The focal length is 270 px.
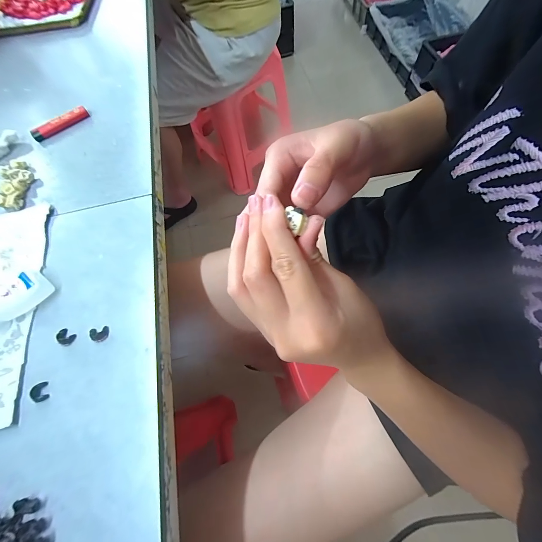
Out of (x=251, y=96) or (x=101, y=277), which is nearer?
(x=101, y=277)

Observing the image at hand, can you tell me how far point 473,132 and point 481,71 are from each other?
0.09 meters

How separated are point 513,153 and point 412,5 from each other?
2005 mm

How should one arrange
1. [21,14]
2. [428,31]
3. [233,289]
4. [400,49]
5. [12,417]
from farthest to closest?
[428,31], [400,49], [21,14], [12,417], [233,289]

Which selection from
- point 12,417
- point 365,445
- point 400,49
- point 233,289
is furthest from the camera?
point 400,49

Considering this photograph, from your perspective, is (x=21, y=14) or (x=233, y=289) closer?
(x=233, y=289)

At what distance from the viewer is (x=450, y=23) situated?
4.567 feet

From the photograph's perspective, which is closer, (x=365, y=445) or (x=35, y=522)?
(x=35, y=522)

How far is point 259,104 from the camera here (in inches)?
40.49

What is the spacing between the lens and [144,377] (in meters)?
0.24

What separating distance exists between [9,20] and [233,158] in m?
0.77

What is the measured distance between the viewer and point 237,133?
1.10 metres

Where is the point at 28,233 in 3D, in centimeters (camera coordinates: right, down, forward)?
(-27.7, -4.3, 30.9)

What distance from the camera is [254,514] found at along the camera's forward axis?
0.863 feet

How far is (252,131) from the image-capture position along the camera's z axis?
3.613 feet

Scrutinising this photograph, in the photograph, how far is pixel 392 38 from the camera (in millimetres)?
1363

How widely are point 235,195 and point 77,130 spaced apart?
874 millimetres

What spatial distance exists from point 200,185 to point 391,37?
4.029ft

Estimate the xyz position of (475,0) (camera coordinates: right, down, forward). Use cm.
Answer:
(99.3, -131.7, 131.3)

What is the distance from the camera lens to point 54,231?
30.8 centimetres

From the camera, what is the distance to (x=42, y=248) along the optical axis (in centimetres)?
30.1

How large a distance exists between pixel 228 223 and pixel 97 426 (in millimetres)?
1011

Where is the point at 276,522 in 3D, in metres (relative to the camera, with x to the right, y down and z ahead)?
(0.005, 0.242, 0.260)
